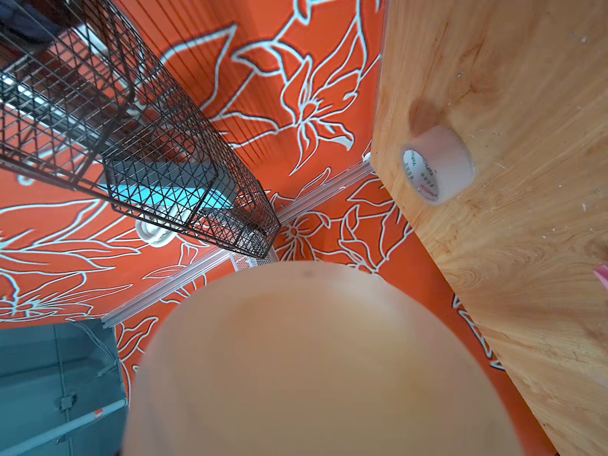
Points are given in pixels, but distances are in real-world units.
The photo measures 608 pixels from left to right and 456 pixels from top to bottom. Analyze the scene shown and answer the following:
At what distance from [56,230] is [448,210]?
0.65m

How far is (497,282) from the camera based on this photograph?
406 mm

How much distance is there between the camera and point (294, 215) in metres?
0.78

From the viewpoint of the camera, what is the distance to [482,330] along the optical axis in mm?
562

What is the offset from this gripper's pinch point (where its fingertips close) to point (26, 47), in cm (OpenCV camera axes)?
(-13.8, -13.3, 2.7)

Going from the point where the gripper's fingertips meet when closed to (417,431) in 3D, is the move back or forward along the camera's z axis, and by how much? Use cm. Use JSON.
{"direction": "back", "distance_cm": 3.3}

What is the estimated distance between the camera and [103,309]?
2.446 feet

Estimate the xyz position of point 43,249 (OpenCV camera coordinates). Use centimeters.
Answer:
(-44.1, 3.3, 42.3)

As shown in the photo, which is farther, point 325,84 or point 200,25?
point 325,84

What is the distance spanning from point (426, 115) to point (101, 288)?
783 mm

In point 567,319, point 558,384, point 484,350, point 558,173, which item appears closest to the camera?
point 558,173

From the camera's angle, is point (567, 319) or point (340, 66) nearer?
point (567, 319)

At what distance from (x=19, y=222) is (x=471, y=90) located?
0.60 meters

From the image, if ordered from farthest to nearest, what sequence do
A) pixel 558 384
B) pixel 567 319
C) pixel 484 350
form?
pixel 484 350 > pixel 558 384 > pixel 567 319

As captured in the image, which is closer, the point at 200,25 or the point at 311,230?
the point at 200,25

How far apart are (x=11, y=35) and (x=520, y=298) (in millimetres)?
543

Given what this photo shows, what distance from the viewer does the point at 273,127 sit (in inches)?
17.96

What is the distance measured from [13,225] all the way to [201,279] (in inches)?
18.39

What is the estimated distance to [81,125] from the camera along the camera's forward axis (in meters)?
0.26

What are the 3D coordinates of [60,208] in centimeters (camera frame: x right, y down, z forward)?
(-36.3, -2.8, 37.2)

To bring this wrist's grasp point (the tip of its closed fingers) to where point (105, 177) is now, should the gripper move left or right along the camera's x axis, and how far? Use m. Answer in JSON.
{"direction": "left", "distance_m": 0.228}

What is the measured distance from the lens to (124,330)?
801mm

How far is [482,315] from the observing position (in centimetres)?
52.2

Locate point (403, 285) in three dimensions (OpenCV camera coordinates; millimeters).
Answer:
(262, 140, 681)

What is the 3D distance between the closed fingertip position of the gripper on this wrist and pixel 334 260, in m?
0.64

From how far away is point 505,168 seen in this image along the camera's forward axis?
0.28 metres

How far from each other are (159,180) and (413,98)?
1.158 feet
